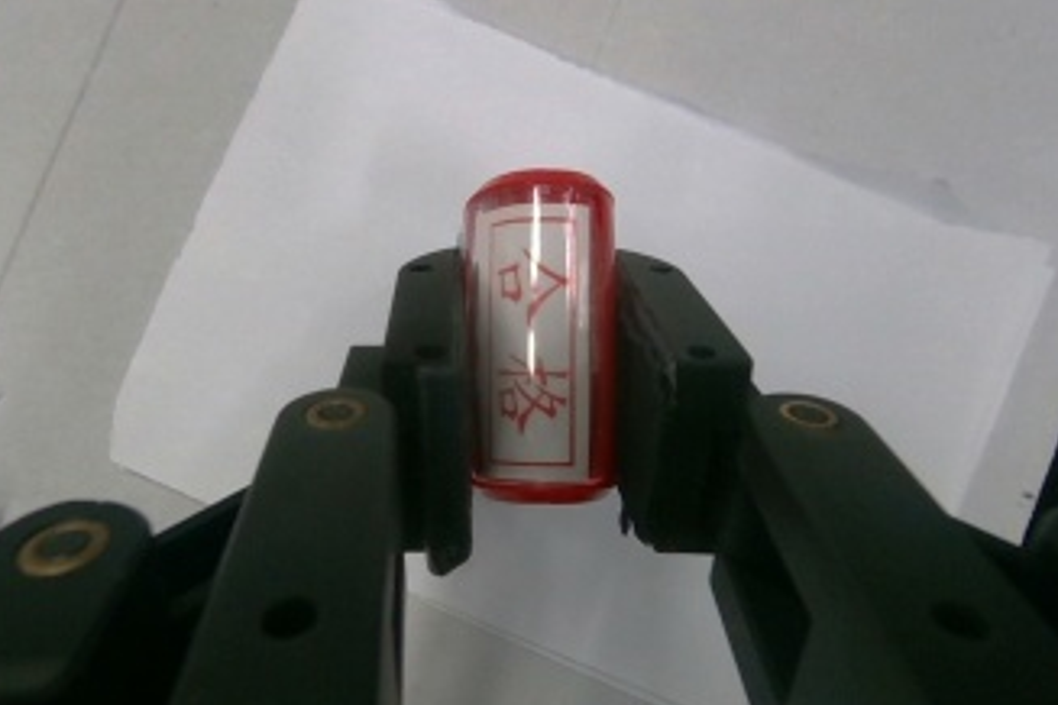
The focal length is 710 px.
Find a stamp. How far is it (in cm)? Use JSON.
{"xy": [538, 347], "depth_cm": 10.0}
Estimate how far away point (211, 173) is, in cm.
13.7
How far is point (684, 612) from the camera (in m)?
0.131
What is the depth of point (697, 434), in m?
0.085
